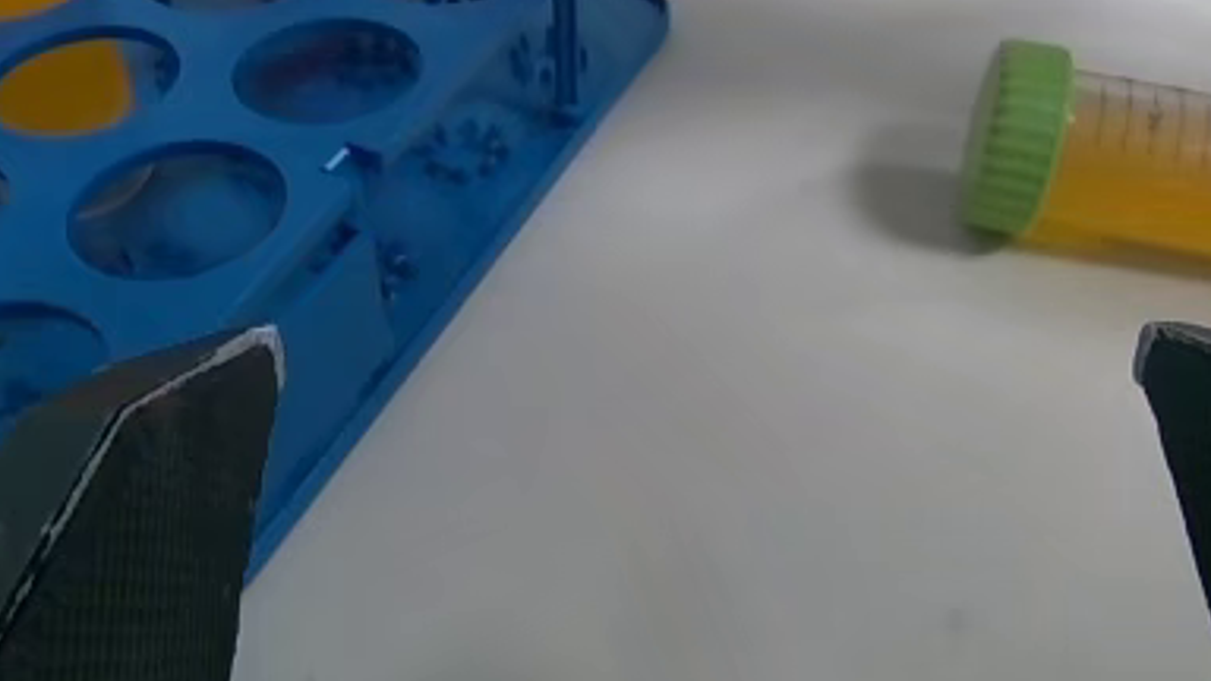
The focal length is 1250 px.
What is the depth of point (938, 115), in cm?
25.0
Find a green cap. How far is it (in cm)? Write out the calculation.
Location: (1026, 89)
Endpoints: (999, 231), (1036, 42)
Apparent size = sqrt((1036 - 999)^2 + (231 - 42)^2) = 193 px
Actual size ≈ 3.3 cm
Distance from the camera = focal length * actual size / apparent size = 1250 * 3.3 / 193 = 21.4 cm
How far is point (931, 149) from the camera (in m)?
0.24
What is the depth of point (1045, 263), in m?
0.22
